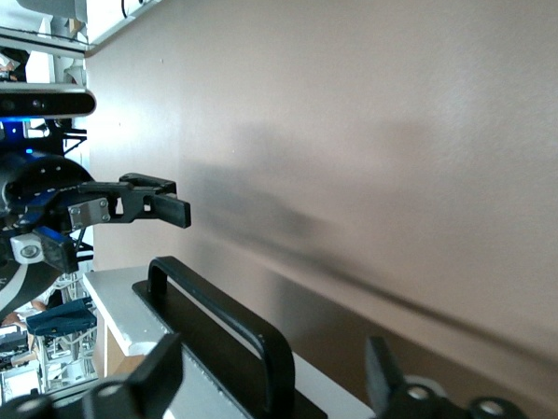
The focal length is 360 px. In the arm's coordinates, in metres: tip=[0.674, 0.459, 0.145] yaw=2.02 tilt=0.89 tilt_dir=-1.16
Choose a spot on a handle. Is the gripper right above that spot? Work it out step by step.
Handle: at (234, 328)
Spot straight below the gripper: (277, 347)
Error right in the picture ≈ -0.022 m
Error up in the picture ≈ 0.004 m
Picture right, in the arm's axes = (cos(yaw), sin(yaw)) = (cos(2.02), sin(2.02)) = (-0.434, 0.901)
Picture up, in the arm's axes = (-sin(yaw), cos(yaw)) = (-0.901, -0.434)
Move = error right × picture right + error up × picture up = -0.022 × (-0.434, 0.901) + 0.004 × (-0.901, -0.434) = (0.006, -0.022) m
New position = tip + move = (0.674, 0.459) + (0.006, -0.022) = (0.680, 0.437) m
Distance to move = √(0.006² + (-0.022)²) = 0.023 m
Lined up (within 0.02 m)? 0.023 ≥ 0.02, so no
